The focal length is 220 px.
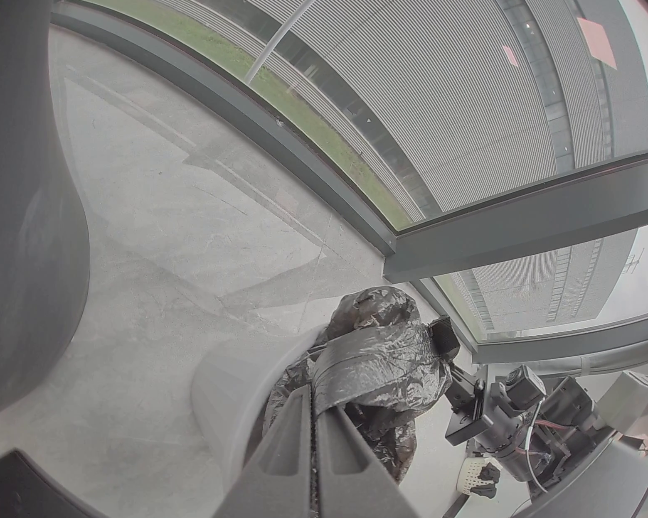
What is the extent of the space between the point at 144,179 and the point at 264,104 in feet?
1.039

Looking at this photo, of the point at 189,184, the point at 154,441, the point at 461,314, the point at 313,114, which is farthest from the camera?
the point at 461,314

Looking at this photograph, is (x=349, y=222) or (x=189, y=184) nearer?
(x=189, y=184)

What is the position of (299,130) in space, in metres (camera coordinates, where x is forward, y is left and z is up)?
(0.490, 0.055, 0.318)

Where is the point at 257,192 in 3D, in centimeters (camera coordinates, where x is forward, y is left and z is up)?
(42.8, 13.7, 13.8)

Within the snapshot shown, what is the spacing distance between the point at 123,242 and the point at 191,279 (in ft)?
0.394

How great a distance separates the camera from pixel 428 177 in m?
0.525

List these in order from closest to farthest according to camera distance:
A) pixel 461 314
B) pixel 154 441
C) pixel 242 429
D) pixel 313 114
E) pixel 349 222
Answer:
1. pixel 242 429
2. pixel 154 441
3. pixel 313 114
4. pixel 349 222
5. pixel 461 314

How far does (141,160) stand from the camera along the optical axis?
27.4 cm

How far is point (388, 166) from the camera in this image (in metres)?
0.533

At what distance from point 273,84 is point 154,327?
1.724 feet

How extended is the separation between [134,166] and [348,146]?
1.506 feet

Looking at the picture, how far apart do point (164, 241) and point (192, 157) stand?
173 mm

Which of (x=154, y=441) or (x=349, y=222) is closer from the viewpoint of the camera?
(x=154, y=441)

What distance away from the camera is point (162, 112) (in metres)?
0.309

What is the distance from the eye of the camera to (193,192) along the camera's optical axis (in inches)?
13.08

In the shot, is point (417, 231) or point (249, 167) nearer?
point (249, 167)

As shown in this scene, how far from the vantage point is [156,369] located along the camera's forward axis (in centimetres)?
23.0

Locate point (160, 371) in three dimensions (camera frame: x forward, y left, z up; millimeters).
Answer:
(232, 233, -158)

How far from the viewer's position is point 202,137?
36.2 cm

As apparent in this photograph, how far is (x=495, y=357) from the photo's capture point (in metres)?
1.323

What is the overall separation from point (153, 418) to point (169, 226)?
295 mm

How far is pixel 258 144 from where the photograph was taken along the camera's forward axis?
455 mm
